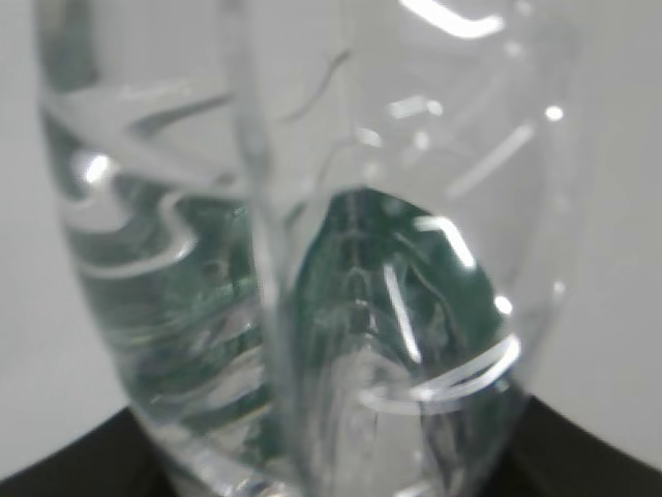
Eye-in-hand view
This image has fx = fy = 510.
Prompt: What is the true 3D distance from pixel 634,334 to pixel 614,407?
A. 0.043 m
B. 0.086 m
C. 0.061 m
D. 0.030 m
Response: A

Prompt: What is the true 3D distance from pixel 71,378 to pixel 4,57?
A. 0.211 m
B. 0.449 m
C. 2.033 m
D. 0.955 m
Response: A

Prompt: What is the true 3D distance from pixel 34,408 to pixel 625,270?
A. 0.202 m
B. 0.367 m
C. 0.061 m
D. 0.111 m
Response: B

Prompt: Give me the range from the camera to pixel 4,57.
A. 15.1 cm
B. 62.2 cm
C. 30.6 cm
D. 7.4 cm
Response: C

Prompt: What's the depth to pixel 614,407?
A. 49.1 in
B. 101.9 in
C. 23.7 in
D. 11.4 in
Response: D

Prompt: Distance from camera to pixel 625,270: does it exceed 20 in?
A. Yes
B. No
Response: B

